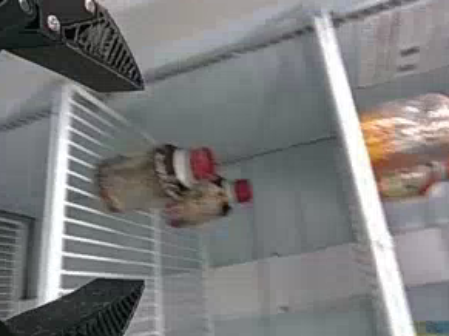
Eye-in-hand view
* **width (the bottle at x=147, y=179):** 6.2 centimeters
* **the bottle at x=147, y=179 longest visible dimension:** 12.9 centimeters
